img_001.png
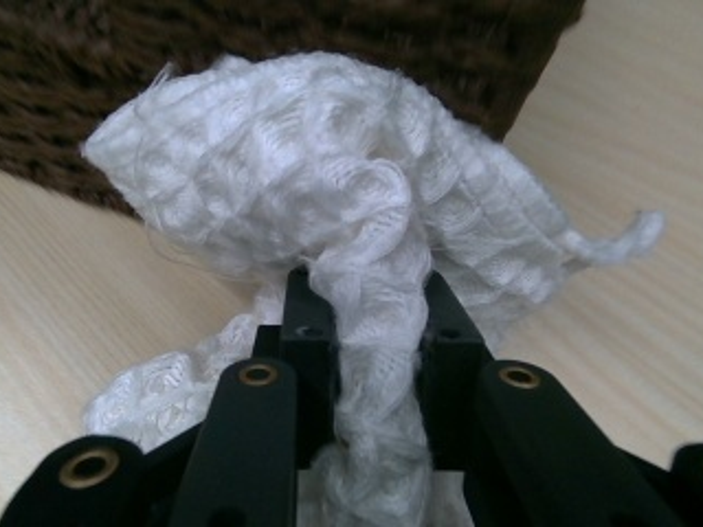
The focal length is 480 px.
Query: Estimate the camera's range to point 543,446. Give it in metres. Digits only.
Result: 0.057
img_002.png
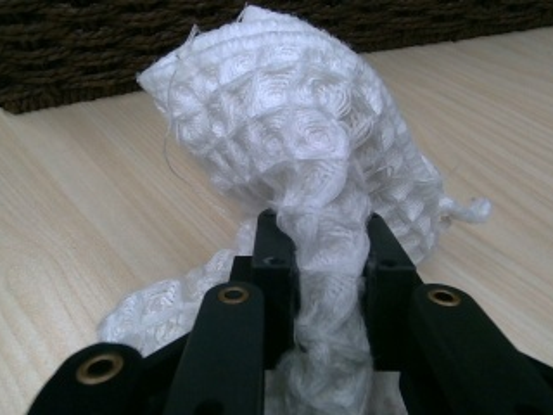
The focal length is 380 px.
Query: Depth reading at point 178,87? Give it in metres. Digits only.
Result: 0.094
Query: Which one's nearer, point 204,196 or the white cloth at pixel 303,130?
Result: white cloth at pixel 303,130
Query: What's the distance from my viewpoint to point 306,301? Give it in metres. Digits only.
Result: 0.079
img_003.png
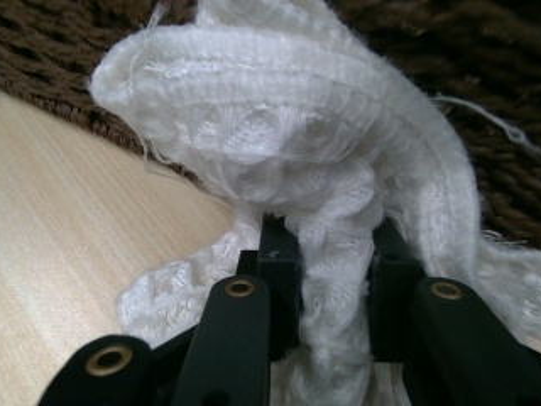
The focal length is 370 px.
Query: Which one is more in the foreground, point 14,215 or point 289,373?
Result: point 289,373
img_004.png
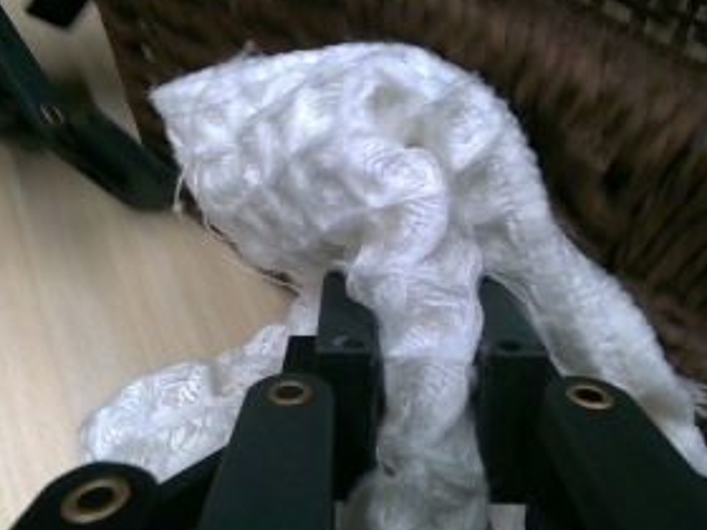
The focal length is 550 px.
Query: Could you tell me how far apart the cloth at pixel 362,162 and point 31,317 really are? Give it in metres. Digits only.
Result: 0.146
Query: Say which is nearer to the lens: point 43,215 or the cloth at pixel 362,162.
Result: cloth at pixel 362,162
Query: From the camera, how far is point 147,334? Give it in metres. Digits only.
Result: 0.179
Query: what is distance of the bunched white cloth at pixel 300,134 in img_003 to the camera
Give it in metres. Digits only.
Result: 0.076
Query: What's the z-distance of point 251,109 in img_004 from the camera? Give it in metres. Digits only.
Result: 0.092
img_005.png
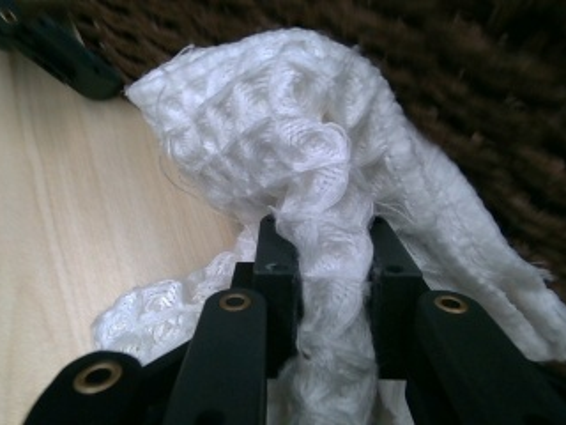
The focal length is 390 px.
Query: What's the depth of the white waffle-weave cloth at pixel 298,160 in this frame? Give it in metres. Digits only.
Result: 0.081
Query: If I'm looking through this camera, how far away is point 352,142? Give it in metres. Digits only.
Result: 0.082
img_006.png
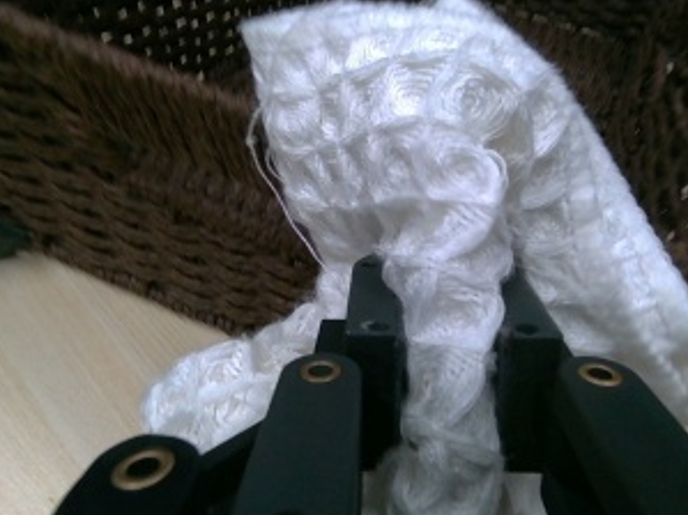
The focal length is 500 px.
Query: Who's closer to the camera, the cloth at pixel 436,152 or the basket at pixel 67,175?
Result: cloth
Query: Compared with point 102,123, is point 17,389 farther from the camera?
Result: yes
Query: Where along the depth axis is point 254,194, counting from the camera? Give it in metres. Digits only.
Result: 0.154
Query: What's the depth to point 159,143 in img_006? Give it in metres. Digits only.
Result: 0.155
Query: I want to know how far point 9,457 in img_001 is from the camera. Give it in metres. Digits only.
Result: 0.126
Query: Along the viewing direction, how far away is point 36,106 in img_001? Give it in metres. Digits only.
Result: 0.132
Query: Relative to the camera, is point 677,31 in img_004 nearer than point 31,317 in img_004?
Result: no
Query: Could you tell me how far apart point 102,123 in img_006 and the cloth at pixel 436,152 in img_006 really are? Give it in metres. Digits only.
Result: 0.121
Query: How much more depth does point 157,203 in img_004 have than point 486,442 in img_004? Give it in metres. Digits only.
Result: 0.123
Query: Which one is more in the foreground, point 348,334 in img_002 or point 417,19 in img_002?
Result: point 348,334 in img_002
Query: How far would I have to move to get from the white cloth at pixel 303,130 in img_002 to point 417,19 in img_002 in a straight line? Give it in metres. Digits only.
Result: 0.194
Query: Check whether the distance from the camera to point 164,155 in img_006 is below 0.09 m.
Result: no
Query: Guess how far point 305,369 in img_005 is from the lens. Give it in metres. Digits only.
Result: 0.076
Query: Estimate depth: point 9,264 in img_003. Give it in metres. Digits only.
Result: 0.133
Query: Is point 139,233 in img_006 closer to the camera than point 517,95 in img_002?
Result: yes
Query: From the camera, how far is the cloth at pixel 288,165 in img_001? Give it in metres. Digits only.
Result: 0.078
